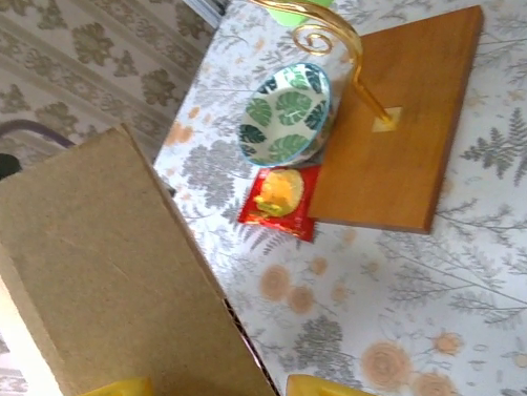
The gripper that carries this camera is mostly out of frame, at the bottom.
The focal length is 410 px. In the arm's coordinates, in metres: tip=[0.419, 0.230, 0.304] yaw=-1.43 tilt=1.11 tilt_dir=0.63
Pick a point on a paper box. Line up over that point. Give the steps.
Paper box: pixel (107, 272)
Going straight down, the gripper lands at: (220, 395)
Offset right in the image ≈ -0.011 m
Offset up in the image ≈ 0.027 m
Image right, in the arm's axes = (cos(yaw), sin(yaw)) = (cos(-1.43), sin(-1.43)) = (0.140, -0.990)
Image up, in the arm's axes = (-sin(yaw), cos(yaw)) = (0.990, 0.140)
Move = offset right · image right + offset up · image up = -0.011 · (0.140, -0.990) + 0.027 · (0.990, 0.140) = (0.025, 0.015) m
Goal = tip + move = (0.419, 0.230) + (0.025, 0.015) = (0.444, 0.245) m
Length of the move = √(0.025² + 0.015²) = 0.029 m
Lined up to begin with (within 0.02 m)? 0.029 ≥ 0.02, so no
